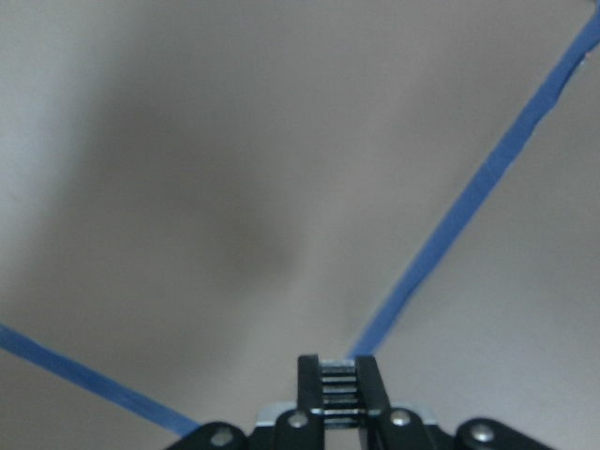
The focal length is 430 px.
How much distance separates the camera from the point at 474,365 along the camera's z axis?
19.8 cm

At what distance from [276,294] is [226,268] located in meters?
0.02

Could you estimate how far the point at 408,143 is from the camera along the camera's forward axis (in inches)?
6.77

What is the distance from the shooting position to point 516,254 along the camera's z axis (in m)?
0.19

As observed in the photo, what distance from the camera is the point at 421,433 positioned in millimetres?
107

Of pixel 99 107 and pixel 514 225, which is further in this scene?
pixel 514 225

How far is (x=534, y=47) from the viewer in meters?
0.17

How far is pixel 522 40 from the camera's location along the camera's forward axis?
165 millimetres

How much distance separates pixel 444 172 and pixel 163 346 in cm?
13.8

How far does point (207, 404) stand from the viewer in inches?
7.64

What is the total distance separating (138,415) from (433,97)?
0.18 m

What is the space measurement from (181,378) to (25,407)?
0.226ft

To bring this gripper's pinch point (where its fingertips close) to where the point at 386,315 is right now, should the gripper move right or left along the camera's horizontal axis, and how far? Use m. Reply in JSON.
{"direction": "right", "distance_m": 0.024}

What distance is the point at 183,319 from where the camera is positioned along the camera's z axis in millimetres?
184

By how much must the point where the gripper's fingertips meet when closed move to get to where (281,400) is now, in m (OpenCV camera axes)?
(-0.022, 0.021, 0.036)

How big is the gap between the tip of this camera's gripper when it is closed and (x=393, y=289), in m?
0.05

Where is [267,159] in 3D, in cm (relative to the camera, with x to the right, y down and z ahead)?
(-1.4, -2.6, 17.0)

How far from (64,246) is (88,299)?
2.4cm

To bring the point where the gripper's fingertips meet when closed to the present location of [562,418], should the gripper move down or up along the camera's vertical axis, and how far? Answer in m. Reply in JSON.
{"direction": "down", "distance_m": 0.035}

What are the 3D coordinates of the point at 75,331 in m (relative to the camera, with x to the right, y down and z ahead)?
(-0.095, 0.044, 0.182)

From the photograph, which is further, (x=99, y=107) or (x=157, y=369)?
(x=157, y=369)

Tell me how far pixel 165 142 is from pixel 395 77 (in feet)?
0.30

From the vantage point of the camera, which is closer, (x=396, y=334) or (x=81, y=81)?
(x=81, y=81)

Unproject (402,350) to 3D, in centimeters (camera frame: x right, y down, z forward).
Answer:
(4.5, 5.5, 19.4)

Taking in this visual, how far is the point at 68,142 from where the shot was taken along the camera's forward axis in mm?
164
